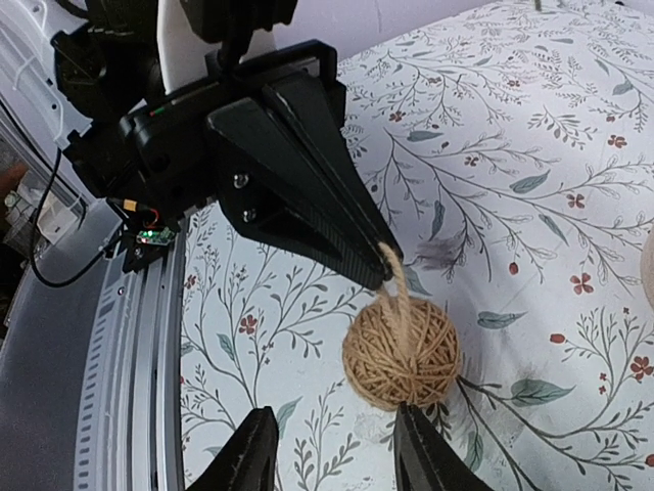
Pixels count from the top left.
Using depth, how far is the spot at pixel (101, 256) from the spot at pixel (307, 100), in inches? 17.1
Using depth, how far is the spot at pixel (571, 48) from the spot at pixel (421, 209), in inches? 11.8
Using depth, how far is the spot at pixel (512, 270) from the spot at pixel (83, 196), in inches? 28.4
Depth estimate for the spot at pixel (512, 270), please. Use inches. 7.1
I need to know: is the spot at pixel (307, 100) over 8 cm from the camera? yes
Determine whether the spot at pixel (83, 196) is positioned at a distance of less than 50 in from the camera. yes
